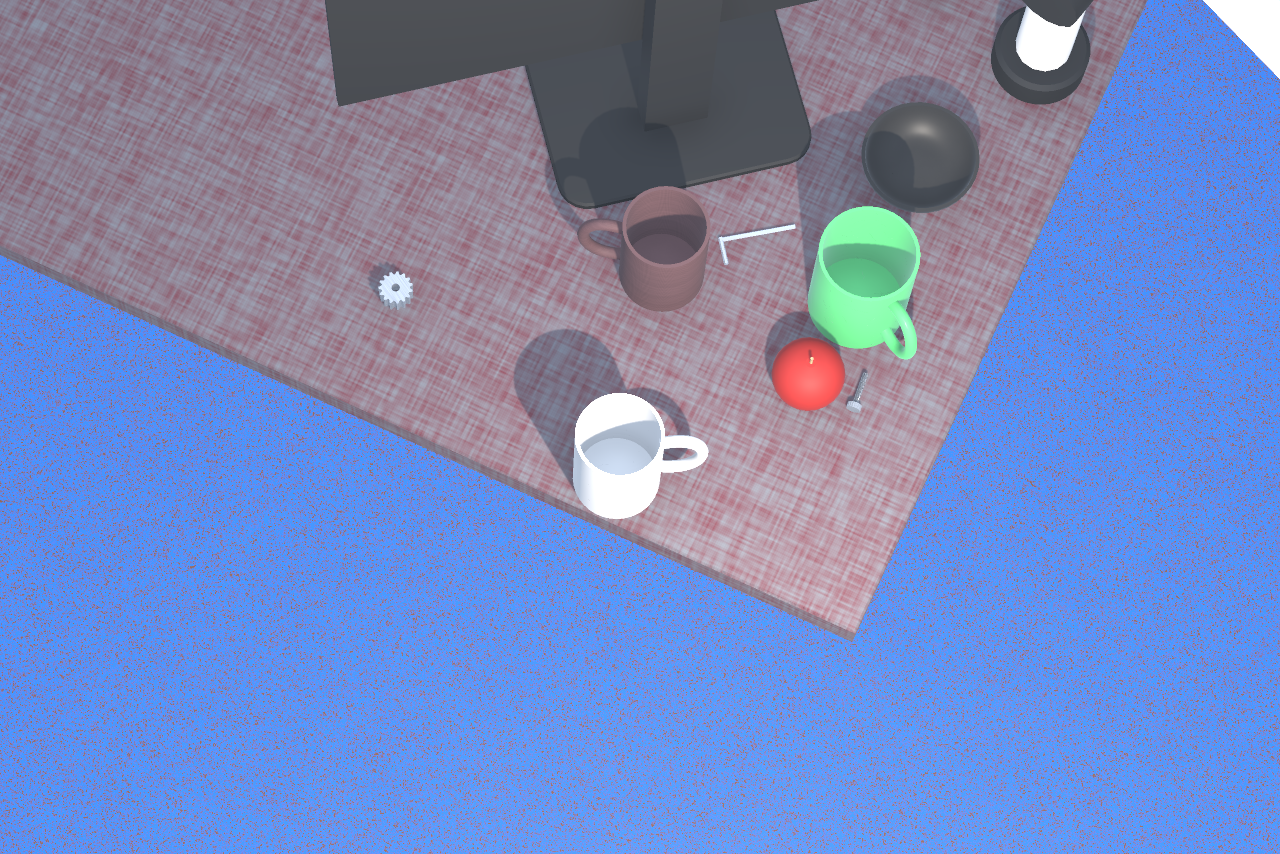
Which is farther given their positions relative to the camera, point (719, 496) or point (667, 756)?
point (667, 756)

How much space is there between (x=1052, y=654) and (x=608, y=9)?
1.112 metres

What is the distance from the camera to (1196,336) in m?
3.679

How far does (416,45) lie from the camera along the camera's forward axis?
8.815 ft

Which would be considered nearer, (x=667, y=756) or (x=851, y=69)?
(x=851, y=69)

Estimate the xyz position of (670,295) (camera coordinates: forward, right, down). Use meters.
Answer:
(2.821, 0.025, -0.108)

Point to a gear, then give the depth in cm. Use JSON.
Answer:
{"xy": [394, 295], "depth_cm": 283.6}

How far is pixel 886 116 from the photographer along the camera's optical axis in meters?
2.888

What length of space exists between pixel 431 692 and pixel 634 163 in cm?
83.3

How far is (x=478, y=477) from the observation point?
11.812ft

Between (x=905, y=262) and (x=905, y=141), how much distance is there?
0.460 ft

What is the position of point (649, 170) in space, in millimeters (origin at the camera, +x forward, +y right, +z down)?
(2885, 8, -215)

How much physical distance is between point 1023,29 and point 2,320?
50.36 inches

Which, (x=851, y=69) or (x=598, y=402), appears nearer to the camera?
(x=598, y=402)

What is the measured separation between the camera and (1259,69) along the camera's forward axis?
378.3 centimetres

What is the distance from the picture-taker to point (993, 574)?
3585 mm

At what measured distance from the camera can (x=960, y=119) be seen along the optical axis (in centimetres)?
288.7

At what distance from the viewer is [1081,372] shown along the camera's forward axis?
366.1 cm
